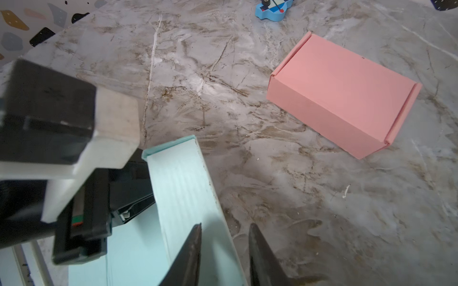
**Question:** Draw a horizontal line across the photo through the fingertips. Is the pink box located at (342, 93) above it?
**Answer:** Yes.

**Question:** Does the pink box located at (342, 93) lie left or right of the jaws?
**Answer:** Aligning the TCP with the pink box located at (342, 93) requires a shift to the right.

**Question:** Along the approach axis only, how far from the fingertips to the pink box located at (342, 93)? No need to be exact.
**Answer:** The axial distance from the jaws to the pink box located at (342, 93) is 14cm.

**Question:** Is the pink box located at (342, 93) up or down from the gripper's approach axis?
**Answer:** In the gripper frame, pointing straight at the pink box located at (342, 93) requires the gripper to move up.

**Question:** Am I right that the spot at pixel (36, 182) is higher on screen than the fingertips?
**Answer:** Yes.

